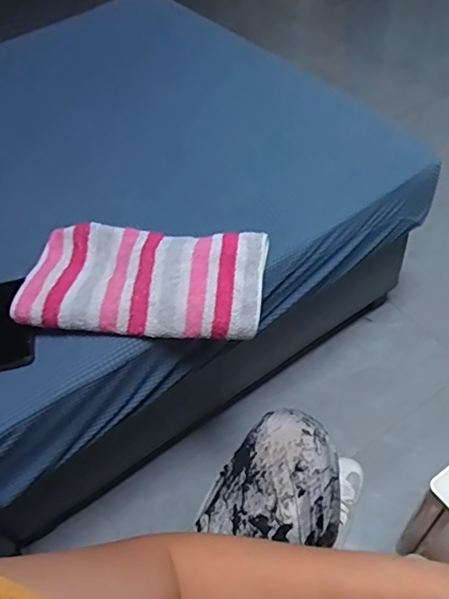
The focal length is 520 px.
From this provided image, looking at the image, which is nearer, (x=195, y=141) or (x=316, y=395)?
(x=316, y=395)

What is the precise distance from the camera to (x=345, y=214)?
0.884 metres

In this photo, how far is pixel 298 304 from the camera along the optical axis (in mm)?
926

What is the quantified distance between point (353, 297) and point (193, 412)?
16.25 inches

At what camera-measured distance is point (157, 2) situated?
1.304 meters

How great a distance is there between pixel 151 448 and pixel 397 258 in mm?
641

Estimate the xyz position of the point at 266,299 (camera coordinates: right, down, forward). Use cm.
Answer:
(6.9, 0.3, 85.1)

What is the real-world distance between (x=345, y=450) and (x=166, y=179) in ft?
2.434

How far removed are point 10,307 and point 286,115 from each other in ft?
2.858

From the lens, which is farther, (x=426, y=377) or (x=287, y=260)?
(x=426, y=377)

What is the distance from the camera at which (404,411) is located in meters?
1.071

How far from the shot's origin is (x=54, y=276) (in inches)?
30.36

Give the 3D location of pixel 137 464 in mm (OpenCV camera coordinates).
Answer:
(-176, 337, 1044)

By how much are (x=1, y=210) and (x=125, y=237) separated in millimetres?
342

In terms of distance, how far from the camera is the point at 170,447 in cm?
107.8

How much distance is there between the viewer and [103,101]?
1197 millimetres

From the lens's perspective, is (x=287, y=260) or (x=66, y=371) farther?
(x=287, y=260)

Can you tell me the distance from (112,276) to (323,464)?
1.319 feet

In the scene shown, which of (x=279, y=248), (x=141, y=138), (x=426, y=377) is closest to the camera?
(x=279, y=248)

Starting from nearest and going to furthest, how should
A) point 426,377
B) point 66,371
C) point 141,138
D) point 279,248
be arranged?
point 66,371
point 279,248
point 426,377
point 141,138

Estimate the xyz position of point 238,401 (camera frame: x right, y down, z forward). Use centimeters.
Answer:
(3.1, 22.5, 112.5)

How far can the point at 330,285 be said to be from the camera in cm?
96.8

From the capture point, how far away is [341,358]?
1170 millimetres
